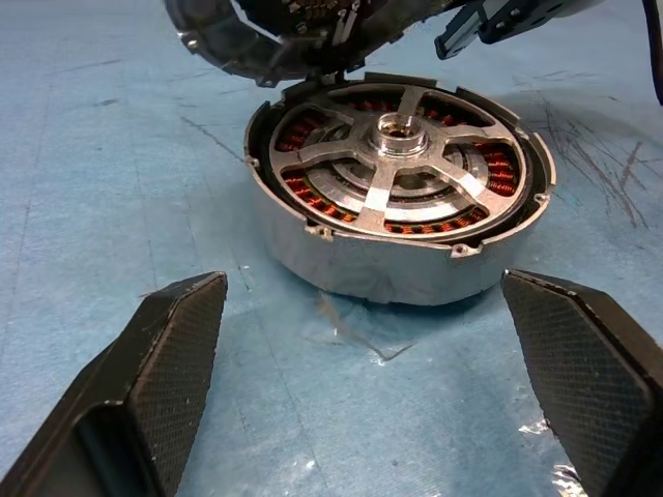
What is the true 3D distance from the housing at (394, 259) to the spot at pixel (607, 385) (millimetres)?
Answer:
50 mm.
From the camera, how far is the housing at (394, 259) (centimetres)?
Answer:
10.1 cm.
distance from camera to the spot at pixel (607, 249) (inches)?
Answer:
5.8 in.
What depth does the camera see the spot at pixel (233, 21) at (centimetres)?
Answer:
11.8 cm.
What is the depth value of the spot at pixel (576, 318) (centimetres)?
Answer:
7.3 cm.
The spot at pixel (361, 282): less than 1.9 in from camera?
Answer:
No.
